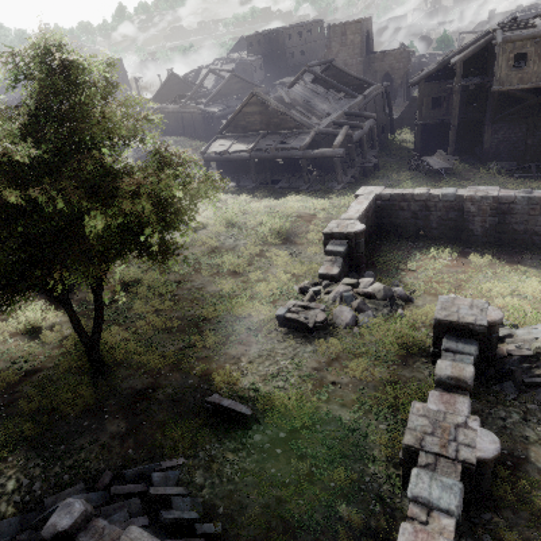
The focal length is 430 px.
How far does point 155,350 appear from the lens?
47.8 ft

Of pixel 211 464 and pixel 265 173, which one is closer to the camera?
pixel 211 464

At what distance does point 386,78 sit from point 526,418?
2381 inches

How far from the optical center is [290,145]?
30674 mm

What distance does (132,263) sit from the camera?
20.0m

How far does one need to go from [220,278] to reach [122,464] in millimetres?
10256

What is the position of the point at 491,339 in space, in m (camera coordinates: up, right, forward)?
(-1.88, 6.03, 12.91)

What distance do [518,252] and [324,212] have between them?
967cm

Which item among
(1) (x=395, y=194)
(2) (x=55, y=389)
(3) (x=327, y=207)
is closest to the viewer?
(2) (x=55, y=389)

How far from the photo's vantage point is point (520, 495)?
384 inches

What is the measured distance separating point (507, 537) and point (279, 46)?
74.4 m

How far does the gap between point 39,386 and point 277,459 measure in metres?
7.72

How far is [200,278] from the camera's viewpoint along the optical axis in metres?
19.5

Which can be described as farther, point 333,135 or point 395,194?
point 333,135

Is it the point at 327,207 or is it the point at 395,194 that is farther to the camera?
the point at 327,207

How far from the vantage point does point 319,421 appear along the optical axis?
38.2ft

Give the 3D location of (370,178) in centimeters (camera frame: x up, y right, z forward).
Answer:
(677, 710, 3250)

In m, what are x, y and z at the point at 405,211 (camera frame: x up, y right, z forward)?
(3.01, 6.58, 22.47)

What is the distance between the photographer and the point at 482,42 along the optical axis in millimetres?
30784

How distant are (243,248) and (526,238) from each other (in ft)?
41.9

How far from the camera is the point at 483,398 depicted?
1244 centimetres

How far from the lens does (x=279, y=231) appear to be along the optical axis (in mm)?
23531

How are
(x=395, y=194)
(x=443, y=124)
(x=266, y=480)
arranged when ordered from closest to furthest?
(x=266, y=480), (x=395, y=194), (x=443, y=124)
